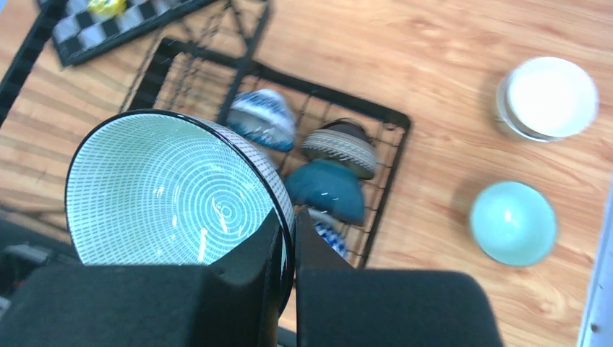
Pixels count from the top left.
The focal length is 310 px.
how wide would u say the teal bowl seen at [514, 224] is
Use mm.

Close to 119 millimeters.

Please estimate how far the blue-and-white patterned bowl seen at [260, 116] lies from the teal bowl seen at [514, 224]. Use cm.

Roughly 39.4 centimeters.

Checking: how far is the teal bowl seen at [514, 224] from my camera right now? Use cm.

Roughly 44.7 centimeters from the viewpoint.

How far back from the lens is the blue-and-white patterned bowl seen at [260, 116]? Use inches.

It's roughly 16.0 inches from the lens.

